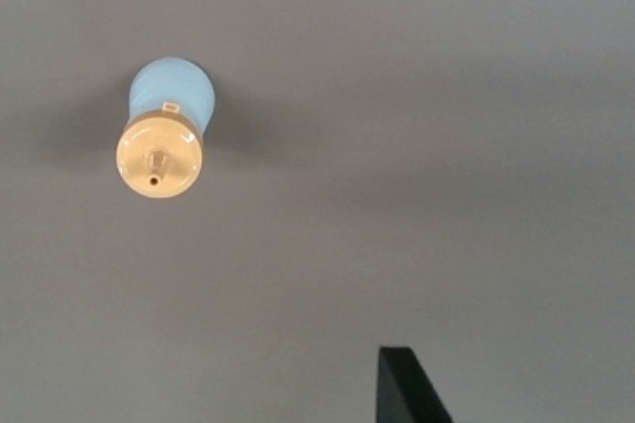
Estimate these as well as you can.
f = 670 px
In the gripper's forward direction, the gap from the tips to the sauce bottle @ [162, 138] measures 0.248 m.
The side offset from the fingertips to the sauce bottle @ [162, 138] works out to 0.029 m left.
